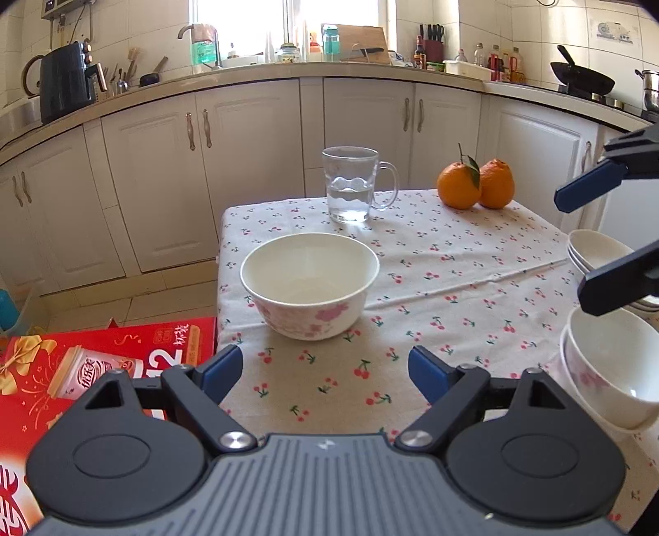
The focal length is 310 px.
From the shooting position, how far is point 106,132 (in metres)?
0.799

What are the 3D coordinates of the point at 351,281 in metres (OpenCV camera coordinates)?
(0.022, 0.004, 0.272)

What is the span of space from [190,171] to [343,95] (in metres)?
0.627

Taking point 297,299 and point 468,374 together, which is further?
point 297,299

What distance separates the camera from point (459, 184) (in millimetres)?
454

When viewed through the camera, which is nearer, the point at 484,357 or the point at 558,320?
the point at 484,357

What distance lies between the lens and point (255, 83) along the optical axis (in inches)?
34.90

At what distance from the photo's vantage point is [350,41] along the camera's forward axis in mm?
1200

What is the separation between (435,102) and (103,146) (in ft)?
4.323

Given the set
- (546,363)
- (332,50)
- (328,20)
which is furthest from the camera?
(328,20)

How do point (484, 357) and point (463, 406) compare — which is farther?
point (484, 357)

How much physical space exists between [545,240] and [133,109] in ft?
3.989

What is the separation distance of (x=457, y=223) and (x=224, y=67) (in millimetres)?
1388

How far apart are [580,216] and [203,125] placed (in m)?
1.365

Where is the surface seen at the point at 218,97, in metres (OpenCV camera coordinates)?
(-0.369, -0.616, 0.879)

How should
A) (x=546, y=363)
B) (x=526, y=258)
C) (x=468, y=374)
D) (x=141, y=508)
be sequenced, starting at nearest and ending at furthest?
1. (x=141, y=508)
2. (x=468, y=374)
3. (x=546, y=363)
4. (x=526, y=258)

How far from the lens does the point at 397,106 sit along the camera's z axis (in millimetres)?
1063

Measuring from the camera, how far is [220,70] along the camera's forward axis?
31.49 inches

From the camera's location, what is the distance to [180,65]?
1.096 m

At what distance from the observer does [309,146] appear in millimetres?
1078

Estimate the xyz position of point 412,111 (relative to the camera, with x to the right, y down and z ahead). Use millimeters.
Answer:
(349, -670, 1084)

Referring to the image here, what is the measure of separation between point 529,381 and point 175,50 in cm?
167.4

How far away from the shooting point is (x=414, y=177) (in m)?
1.262
